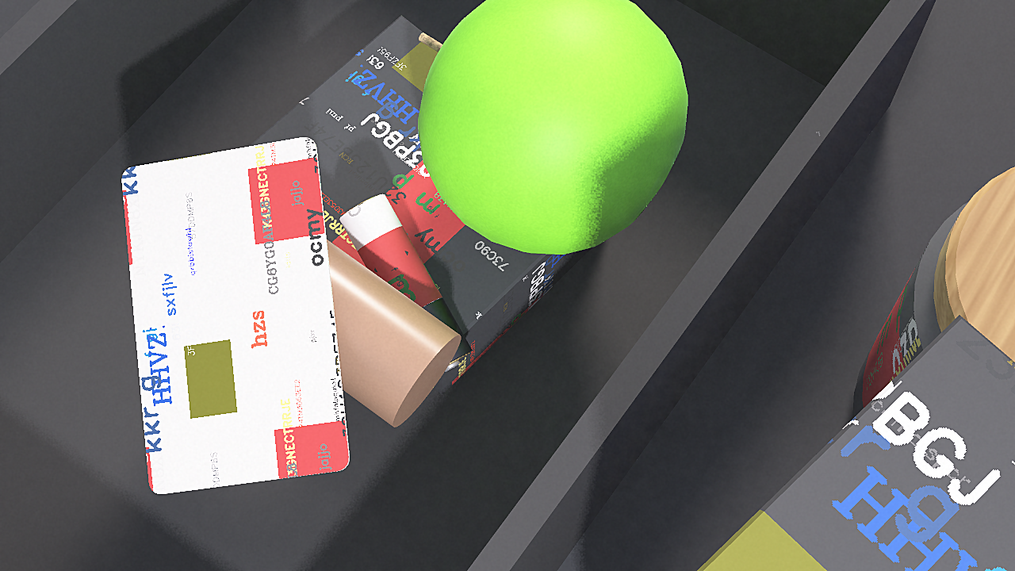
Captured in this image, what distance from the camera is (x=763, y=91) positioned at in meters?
0.543

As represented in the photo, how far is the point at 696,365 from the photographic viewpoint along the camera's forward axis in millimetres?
487

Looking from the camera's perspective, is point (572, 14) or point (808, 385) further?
point (808, 385)

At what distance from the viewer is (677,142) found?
447 millimetres

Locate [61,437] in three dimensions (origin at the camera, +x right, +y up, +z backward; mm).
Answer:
(-129, -44, -483)

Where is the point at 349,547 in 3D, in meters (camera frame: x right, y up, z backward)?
(-0.045, -0.074, -0.471)

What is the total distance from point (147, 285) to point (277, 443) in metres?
0.055

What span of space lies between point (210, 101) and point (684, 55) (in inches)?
6.10

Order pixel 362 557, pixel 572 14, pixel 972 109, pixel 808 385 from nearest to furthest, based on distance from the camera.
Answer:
pixel 572 14 → pixel 362 557 → pixel 808 385 → pixel 972 109

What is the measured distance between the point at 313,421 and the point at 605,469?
0.260ft

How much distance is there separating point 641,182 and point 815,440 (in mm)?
108

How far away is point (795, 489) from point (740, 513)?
20.8 centimetres

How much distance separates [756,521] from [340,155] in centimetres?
24.8

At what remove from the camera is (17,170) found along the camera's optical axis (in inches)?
19.17

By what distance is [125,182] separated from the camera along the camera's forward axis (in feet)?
1.439

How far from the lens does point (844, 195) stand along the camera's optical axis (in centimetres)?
53.0

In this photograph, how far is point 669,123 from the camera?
43.7 cm

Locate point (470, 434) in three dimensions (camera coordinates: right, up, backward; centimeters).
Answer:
(-1.1, -4.3, -48.7)

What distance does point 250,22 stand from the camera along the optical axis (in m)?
0.549

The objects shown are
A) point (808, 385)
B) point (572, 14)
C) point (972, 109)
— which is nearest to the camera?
point (572, 14)

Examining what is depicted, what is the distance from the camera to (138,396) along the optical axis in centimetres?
48.9
